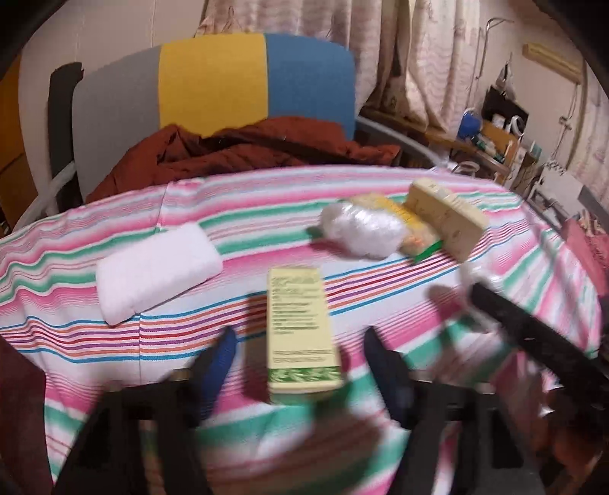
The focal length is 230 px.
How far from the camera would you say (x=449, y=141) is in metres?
0.795

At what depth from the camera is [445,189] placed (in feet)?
0.736

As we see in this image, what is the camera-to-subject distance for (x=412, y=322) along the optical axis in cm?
15.2

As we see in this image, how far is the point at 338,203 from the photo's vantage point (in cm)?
18.8

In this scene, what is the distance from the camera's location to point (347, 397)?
112 mm

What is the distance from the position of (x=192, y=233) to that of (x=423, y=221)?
226mm

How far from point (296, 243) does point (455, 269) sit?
0.164 m

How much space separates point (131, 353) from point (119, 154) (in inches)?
31.97

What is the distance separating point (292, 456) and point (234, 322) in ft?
0.288

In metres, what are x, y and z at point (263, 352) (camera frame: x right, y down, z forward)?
(-0.021, 0.050, 0.129)

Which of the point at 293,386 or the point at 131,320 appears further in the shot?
the point at 131,320

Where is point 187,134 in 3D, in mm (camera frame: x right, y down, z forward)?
(-233, -276, 394)

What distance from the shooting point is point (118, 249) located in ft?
0.575

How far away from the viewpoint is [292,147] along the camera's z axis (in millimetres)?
400

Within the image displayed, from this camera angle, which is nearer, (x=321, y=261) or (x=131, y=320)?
(x=131, y=320)

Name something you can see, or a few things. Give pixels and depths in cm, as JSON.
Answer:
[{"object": "white foam block", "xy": [156, 270], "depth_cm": 14.0}]

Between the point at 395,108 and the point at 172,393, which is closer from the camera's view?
the point at 172,393

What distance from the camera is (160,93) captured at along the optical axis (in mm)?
508
